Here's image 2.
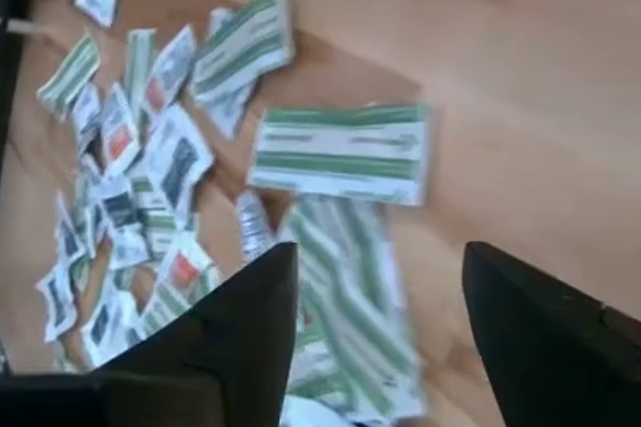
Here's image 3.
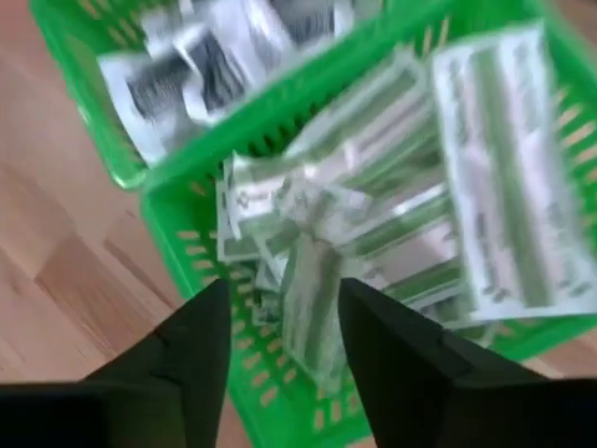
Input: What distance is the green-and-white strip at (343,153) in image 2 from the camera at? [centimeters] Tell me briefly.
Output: Looks like 19.7 centimeters.
